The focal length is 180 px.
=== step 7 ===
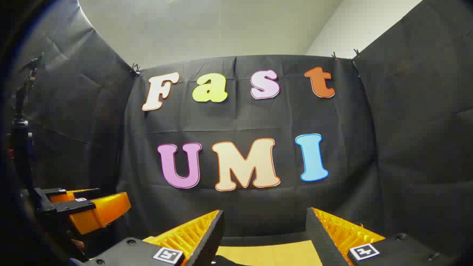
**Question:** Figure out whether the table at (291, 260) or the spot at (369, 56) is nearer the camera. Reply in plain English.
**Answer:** When the spot at (369, 56) and the table at (291, 260) are compared by distance to the camera, the closer is the table at (291, 260).

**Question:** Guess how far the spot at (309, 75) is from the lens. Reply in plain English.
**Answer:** The distance between the camera and the spot at (309, 75) comes out to 1.086 m.

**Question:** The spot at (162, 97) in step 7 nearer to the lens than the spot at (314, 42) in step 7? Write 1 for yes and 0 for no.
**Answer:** 1

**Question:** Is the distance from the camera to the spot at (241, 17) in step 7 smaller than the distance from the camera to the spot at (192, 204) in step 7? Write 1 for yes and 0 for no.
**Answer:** 0

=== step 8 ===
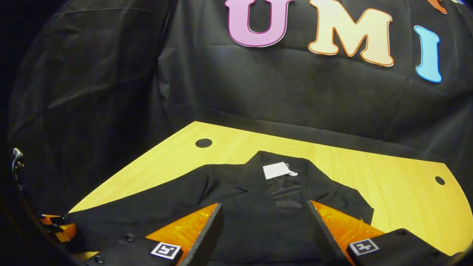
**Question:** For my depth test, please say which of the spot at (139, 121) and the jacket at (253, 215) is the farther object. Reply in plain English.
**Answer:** Between the jacket at (253, 215) and the spot at (139, 121), the one that lies farther from the camera is the spot at (139, 121).

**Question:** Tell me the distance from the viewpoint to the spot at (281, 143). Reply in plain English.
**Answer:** Measured from the camera, the spot at (281, 143) is 0.565 m away.

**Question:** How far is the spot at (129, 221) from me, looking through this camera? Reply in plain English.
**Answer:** The estimated depth of the spot at (129, 221) from the camera is 0.246 m.

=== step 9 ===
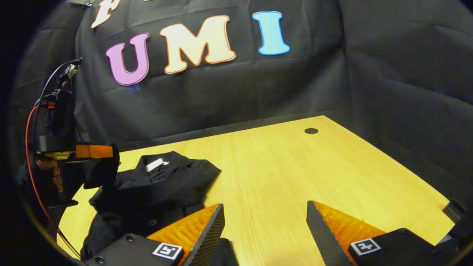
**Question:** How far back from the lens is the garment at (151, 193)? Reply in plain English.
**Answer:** The garment at (151, 193) sits 0.373 m from the camera.

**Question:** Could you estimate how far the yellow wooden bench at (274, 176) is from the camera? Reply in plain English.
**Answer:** From the look of it, the yellow wooden bench at (274, 176) is 0.404 m from the camera.

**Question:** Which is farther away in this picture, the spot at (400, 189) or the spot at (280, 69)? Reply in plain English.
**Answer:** From the camera's viewpoint, the farther of the spot at (400, 189) and the spot at (280, 69) is the spot at (280, 69).

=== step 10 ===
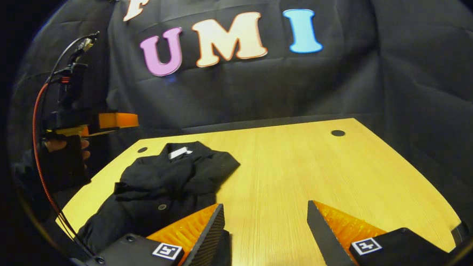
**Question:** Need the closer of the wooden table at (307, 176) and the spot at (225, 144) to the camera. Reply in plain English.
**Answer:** The nearer to the camera, of the wooden table at (307, 176) and the spot at (225, 144), is the wooden table at (307, 176).

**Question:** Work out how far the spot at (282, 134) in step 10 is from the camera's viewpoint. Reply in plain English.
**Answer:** Looking through the camera, the spot at (282, 134) in step 10 is about 0.641 m away.

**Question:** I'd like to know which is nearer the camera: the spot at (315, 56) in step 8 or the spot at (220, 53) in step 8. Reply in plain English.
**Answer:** The nearer to the camera, of the spot at (315, 56) in step 8 and the spot at (220, 53) in step 8, is the spot at (315, 56) in step 8.

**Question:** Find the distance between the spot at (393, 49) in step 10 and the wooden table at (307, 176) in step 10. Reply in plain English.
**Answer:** The segment joining the spot at (393, 49) in step 10 and the wooden table at (307, 176) in step 10 has a length of 0.919 m.

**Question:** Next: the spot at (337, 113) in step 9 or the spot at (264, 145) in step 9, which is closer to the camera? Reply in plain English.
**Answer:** Of the spot at (337, 113) in step 9 and the spot at (264, 145) in step 9, nearest the camera position is the spot at (264, 145) in step 9.

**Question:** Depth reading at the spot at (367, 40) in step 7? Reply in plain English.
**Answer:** The depth of the spot at (367, 40) in step 7 is 1.045 m.

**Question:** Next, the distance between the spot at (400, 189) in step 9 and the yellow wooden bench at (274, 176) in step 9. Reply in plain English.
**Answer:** The real-world distance between the spot at (400, 189) in step 9 and the yellow wooden bench at (274, 176) in step 9 is approximately 0.312 m.

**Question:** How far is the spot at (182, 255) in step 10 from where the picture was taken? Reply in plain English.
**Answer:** The camera is separated from the spot at (182, 255) in step 10 by 0.067 m.

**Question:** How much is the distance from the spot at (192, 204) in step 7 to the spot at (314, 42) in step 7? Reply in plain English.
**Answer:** Between the spot at (192, 204) in step 7 and the spot at (314, 42) in step 7, the distance is 2.743 m.

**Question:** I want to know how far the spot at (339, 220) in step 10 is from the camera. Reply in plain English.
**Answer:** From where the picture was taken, the spot at (339, 220) in step 10 is about 0.090 m away.

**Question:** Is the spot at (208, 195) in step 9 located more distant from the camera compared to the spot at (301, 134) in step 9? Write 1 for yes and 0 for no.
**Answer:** 0

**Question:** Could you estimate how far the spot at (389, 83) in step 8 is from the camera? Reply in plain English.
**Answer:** The spot at (389, 83) in step 8 lies at roughly 0.487 m from the camera.

